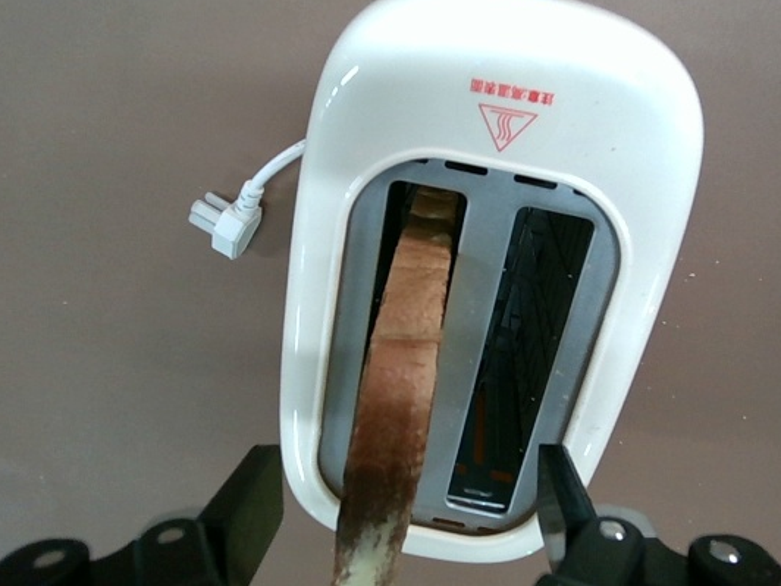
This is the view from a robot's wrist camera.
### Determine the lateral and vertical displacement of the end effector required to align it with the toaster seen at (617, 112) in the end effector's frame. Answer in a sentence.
In the gripper's frame, pointing the fingers straight at the toaster seen at (617, 112) calls for a shift of 6.0cm to the right and 10.2cm up.

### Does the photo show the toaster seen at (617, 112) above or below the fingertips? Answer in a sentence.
The toaster seen at (617, 112) appears above the fingertips in the photo.

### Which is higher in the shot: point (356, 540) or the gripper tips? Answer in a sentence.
The gripper tips are higher in the shot.

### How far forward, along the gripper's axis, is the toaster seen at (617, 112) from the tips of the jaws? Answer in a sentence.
The axial distance from the jaws to the toaster seen at (617, 112) is 0.7cm.

